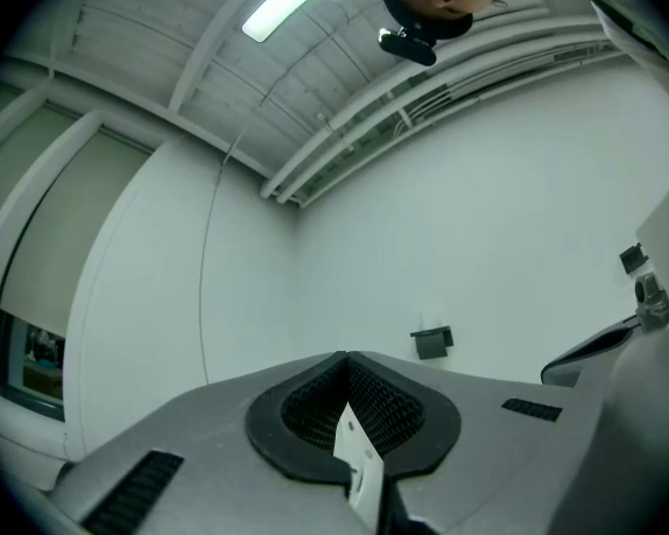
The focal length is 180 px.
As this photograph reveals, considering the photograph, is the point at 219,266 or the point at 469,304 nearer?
the point at 469,304

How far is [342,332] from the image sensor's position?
1103mm

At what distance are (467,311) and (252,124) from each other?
208.9 centimetres

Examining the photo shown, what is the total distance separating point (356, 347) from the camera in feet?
3.296

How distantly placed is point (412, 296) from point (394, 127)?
1.474m

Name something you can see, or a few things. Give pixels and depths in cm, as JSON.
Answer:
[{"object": "holder", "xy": [434, 339], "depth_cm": 64.4}]

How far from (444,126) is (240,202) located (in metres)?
1.810

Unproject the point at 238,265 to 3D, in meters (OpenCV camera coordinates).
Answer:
(-0.712, -0.017, 1.216)

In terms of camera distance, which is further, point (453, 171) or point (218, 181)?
point (218, 181)

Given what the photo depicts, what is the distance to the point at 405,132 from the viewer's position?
3.710 ft

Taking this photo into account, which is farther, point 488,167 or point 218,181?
point 218,181

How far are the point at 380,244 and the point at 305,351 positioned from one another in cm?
95.1

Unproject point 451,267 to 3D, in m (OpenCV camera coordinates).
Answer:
(0.592, 0.000, 0.791)

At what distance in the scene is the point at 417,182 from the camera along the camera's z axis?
105.4cm

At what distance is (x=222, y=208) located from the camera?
4.105 ft

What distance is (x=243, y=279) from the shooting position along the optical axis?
1209 millimetres

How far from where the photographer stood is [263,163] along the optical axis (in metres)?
1.487

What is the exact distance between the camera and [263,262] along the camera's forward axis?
4.581 ft
